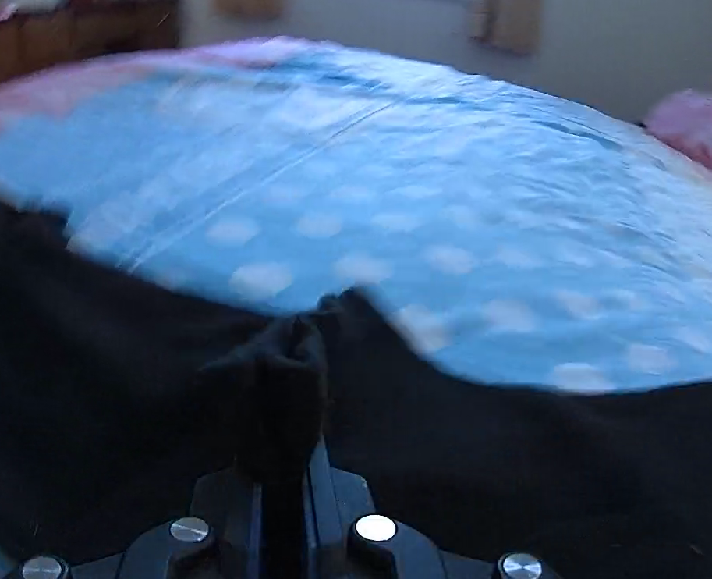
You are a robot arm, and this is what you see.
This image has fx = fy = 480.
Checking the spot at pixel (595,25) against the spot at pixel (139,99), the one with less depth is the spot at pixel (139,99).
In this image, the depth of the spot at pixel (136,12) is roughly 193.2 centimetres.
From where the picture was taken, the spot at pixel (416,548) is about 7.2 centimetres away.
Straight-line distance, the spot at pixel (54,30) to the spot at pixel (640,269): 212.9 centimetres.
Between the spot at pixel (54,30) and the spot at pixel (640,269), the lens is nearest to the spot at pixel (640,269).
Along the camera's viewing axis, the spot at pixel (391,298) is 25.6 centimetres out.
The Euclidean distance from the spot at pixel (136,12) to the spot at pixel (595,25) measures 221.7 centimetres.
